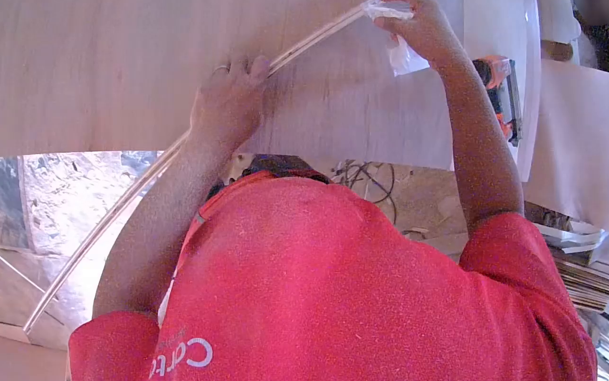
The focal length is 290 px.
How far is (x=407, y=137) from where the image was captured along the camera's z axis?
0.519 metres

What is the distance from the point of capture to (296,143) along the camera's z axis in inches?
18.19

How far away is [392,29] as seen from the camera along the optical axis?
37.0cm

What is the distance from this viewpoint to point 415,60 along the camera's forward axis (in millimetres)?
380

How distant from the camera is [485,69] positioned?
0.466 m

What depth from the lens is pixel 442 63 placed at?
13.16 inches

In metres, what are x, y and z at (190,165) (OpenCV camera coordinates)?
(-0.131, -0.030, 0.318)

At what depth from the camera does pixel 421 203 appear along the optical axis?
1803 millimetres

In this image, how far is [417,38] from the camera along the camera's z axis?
34.8 cm

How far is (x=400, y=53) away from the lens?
38.6 cm
